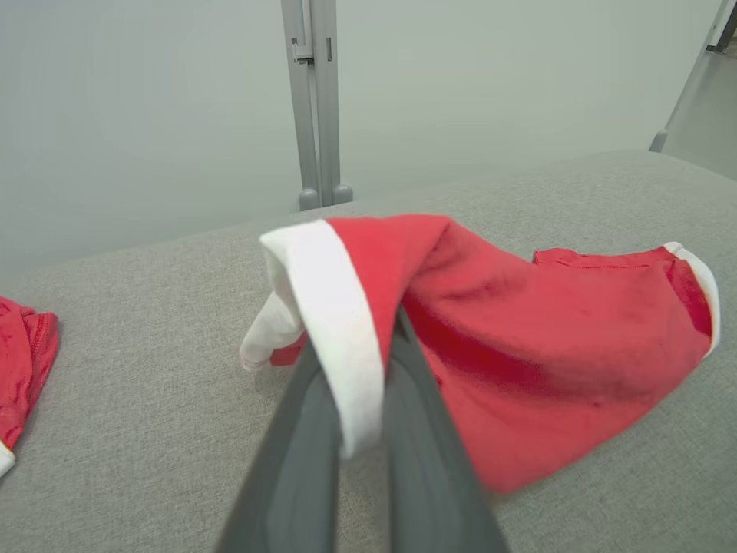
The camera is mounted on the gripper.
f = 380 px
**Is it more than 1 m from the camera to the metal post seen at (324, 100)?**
No.

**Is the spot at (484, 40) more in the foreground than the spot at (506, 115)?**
Yes.

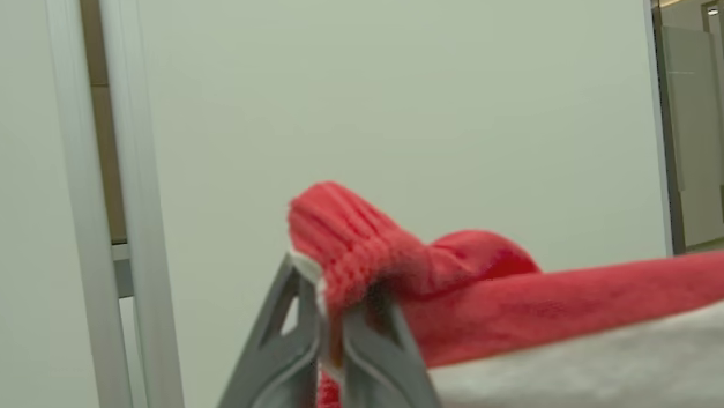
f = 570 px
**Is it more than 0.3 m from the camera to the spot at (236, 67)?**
Yes.

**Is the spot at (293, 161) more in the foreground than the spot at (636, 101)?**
Yes.

